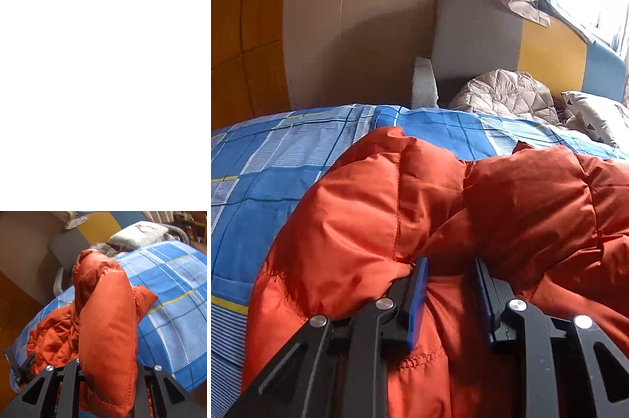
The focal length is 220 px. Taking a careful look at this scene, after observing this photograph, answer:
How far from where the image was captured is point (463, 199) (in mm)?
120

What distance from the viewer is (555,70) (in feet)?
2.358

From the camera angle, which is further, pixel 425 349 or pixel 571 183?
pixel 571 183

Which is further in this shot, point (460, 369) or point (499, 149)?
point (499, 149)

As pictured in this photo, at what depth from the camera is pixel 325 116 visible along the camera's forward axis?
306 millimetres

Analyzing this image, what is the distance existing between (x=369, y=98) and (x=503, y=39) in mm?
818

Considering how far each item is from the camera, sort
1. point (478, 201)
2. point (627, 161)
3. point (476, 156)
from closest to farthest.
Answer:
point (478, 201), point (476, 156), point (627, 161)

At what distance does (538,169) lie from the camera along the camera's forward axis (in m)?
0.108

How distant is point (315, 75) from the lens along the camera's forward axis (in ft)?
3.525

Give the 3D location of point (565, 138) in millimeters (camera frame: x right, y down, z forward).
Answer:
(257, -130, 322)

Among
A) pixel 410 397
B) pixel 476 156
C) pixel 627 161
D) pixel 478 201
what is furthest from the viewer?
pixel 627 161

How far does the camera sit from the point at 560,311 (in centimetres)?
7.5

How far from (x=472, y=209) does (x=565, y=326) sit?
0.075 meters

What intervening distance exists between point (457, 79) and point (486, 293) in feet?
2.989

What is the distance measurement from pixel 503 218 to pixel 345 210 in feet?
0.265

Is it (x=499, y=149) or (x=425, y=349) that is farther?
(x=499, y=149)

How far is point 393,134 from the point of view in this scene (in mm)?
149

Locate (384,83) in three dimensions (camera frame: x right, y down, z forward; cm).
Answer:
(-22.5, -71.7, 111.0)

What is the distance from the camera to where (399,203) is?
4.89 inches

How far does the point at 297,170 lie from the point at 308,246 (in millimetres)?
159

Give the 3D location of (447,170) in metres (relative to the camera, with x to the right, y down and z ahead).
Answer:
(0.017, -0.024, 0.135)

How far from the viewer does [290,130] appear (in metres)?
0.280

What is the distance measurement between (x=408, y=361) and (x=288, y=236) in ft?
0.289
